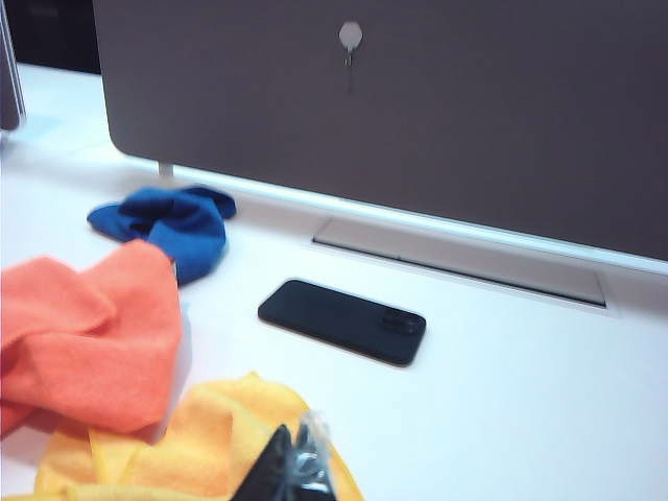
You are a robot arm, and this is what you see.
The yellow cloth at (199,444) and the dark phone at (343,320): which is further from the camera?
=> Looking at the yellow cloth at (199,444) and the dark phone at (343,320), the one further back is the dark phone.
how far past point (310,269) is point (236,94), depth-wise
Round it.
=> Point (236,94) is farther from the camera than point (310,269) by 14 centimeters.
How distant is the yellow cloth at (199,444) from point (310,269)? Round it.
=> In the real scene, point (310,269) and the yellow cloth at (199,444) are separated by 29 centimeters, point to point.
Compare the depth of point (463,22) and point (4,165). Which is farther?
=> Of point (463,22) and point (4,165), the one with the larger depth is point (4,165).
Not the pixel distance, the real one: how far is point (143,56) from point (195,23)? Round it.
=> In the real scene, point (143,56) and point (195,23) are separated by 11 centimeters, point to point.
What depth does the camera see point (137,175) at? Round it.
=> From the look of it, point (137,175) is 81 centimeters from the camera.
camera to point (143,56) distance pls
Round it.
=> Point (143,56) sits 73 centimeters from the camera.
